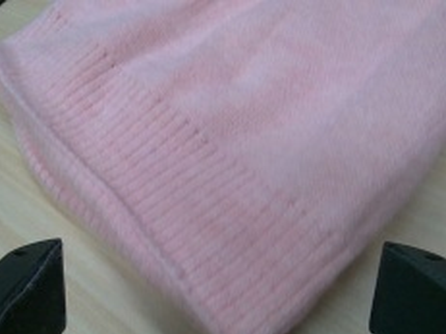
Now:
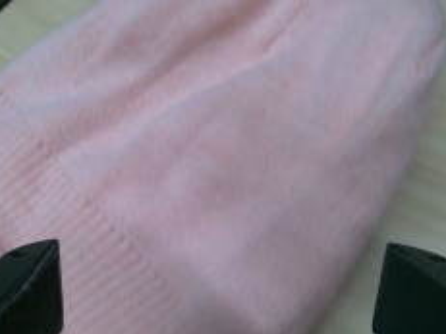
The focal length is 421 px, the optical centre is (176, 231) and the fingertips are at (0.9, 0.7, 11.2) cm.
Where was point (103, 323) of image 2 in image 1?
[183, 205]
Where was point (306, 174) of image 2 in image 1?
[392, 51]
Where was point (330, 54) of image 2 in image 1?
out of view
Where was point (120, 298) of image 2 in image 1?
[199, 183]
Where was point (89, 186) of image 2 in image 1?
[160, 84]
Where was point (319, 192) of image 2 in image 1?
[408, 64]
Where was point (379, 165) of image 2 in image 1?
out of view
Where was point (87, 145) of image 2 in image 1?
[152, 54]
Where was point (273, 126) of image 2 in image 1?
[352, 14]
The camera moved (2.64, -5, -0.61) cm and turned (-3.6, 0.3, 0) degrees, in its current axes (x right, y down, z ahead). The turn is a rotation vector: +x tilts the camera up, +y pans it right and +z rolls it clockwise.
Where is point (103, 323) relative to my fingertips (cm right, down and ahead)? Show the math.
Same point in image 1: (183, 205)
Lens distortion: small
Without the rotation = (183, 205) rotated by (3.6, -0.3, 0) degrees = (181, 178)
Disparity in y = 178 - 323 = -145 px
Pixels from centre = 178 - 231 = -53 px
Depth = (focal length * move down - pixels from centre * move ahead) / disparity = (421 * (-5) - (-53) * (-0.61)) / (-145) = (-2105 - 32.33) / (-145) = -2137.33 / (-145) = 14.7 cm
Right of the camera = (x - centre x) * depth / focal length = (103 - 176) * 14.7 / 421 = -2.5 cm
Down from the camera = (y - centre y) * depth / focal length = (323 - 231) * 14.7 / 421 = 3.2 cm
Offset = (right, down, depth) - fingertips = (-2.5, 3.2, 14.7) - (0.9, 0.7, 11.2) = (-3.4, 2.5, 3.5) cm
Would the fingertips close on that exact spot? no
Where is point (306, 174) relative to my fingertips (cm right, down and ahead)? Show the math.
Same point in image 1: (392, 51)
Lens distortion: small
Without the rotation = (392, 51) rotated by (3.6, -0.3, 0) degrees = (396, 19)
Disparity in y = 19 - 174 = -155 px
Pixels from centre = 19 - 231 = -212 px
Depth = (focal length * move down - pixels from centre * move ahead) / disparity = (421 * (-5) - (-212) * (-0.61)) / (-155) = (-2105 - 129.32) / (-155) = -2234.32 / (-155) = 14.4 cm
Right of the camera = (x - centre x) * depth / focal length = (306 - 176) * 14.4 / 421 = 4.4 cm
Down from the camera = (y - centre y) * depth / focal length = (174 - 231) * 14.4 / 421 = -1.9 cm
Offset = (right, down, depth) - fingertips = (4.4, -1.9, 14.4) - (0.9, 0.7, 11.2) = (3.5, -2.6, 3.2) cm
Would the fingertips close on that exact spot? no
